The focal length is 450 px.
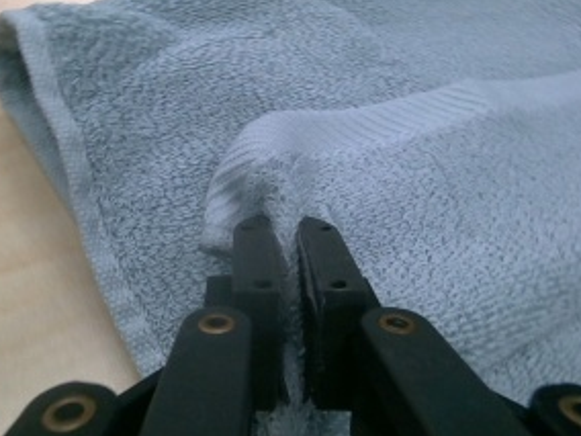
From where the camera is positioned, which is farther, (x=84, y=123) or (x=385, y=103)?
(x=385, y=103)

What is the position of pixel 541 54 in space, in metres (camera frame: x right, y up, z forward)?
(0.113, 0.075, 0.217)

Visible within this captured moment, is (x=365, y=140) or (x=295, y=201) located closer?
(x=295, y=201)

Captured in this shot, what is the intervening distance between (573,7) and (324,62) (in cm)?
16.8

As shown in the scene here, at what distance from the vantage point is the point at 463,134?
0.157 metres

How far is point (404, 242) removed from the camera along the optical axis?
0.371ft

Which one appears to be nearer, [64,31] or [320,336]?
[320,336]

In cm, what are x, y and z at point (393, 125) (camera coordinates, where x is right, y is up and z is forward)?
(3.3, 3.0, 14.8)

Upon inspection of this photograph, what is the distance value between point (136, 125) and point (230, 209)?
0.034m

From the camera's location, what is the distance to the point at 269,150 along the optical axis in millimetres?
109

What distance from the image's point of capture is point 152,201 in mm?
97

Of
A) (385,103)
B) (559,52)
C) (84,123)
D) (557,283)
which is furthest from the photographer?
(559,52)

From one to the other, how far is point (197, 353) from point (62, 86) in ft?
0.251

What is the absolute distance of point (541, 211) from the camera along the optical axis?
0.143 meters

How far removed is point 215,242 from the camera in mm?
96

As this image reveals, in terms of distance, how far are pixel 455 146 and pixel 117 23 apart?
108mm

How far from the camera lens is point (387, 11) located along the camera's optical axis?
19.2cm

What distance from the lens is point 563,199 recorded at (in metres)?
0.153

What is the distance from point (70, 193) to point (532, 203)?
13.3cm

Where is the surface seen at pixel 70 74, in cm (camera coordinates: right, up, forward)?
(-5.4, 3.5, 10.3)

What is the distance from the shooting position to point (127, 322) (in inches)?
3.29

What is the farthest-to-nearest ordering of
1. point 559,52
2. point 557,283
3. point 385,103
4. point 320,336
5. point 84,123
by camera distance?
point 559,52 → point 385,103 → point 557,283 → point 84,123 → point 320,336
